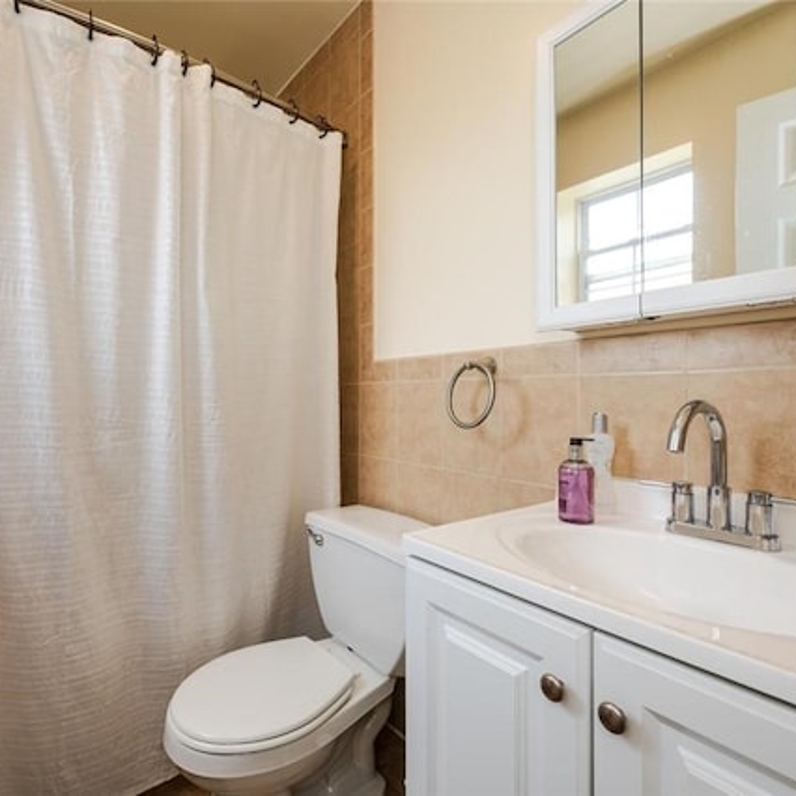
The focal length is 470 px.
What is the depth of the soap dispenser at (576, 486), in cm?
86.6
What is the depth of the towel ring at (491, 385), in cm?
115.6
